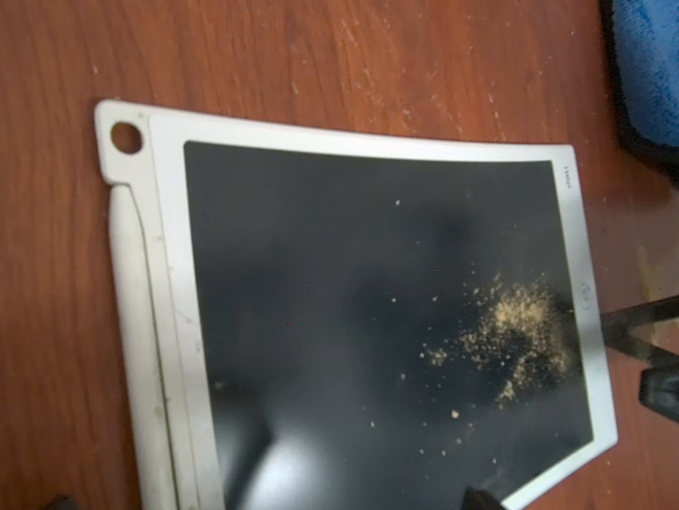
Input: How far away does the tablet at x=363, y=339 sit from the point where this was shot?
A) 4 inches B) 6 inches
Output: B) 6 inches
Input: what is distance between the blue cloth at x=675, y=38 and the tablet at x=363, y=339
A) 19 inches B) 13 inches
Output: B) 13 inches
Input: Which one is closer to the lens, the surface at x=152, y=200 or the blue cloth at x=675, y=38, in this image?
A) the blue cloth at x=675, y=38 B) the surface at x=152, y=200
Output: B) the surface at x=152, y=200
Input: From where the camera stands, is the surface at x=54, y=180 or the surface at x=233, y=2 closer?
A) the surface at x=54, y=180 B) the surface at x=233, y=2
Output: A) the surface at x=54, y=180
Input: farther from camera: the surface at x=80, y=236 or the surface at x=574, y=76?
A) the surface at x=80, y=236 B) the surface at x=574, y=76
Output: B) the surface at x=574, y=76
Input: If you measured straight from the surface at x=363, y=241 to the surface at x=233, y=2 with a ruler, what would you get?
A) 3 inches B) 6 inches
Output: A) 3 inches
